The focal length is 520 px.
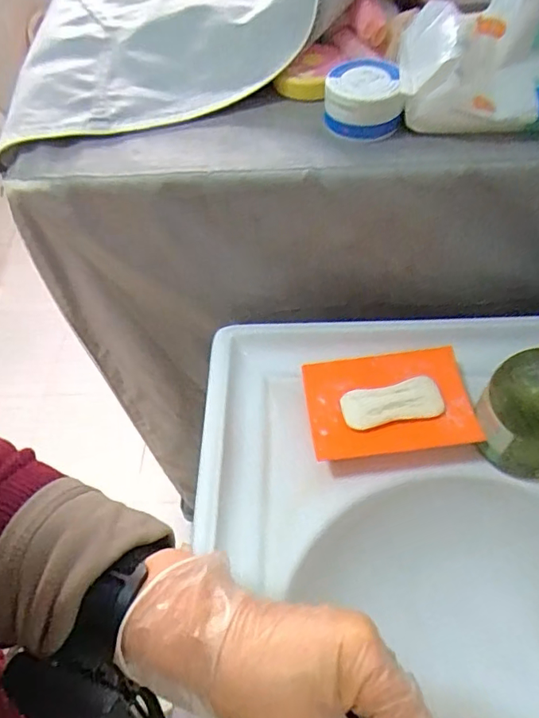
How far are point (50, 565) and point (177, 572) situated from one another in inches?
2.41

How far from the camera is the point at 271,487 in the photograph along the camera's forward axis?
0.466m

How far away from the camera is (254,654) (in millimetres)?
226

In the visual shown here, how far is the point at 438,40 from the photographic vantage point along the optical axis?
1.432ft

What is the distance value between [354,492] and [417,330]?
0.576 ft

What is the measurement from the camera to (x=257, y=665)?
223 mm

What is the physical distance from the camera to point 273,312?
0.568m

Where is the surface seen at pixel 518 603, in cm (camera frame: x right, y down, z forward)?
(21.7, 21.3, 45.5)

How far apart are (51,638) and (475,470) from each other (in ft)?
1.135

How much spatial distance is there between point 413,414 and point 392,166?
20.9 centimetres

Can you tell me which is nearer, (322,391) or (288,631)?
(288,631)

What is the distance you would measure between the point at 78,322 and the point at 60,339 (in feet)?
3.255

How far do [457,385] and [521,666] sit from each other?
0.248 meters

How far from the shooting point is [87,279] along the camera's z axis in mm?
556

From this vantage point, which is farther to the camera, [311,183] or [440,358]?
[440,358]

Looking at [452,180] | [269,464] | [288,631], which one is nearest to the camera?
[288,631]

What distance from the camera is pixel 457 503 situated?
17.93 inches

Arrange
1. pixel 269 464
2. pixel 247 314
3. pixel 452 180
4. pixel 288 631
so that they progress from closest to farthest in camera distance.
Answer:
pixel 288 631 → pixel 452 180 → pixel 269 464 → pixel 247 314

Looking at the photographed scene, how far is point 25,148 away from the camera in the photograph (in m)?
0.463

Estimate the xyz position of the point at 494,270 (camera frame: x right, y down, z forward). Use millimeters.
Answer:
(219, -86, 508)

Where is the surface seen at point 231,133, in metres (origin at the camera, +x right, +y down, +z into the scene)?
(-0.035, -0.211, 0.486)

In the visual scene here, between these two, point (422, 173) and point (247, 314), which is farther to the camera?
point (247, 314)

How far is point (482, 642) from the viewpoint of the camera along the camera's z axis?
46.4cm
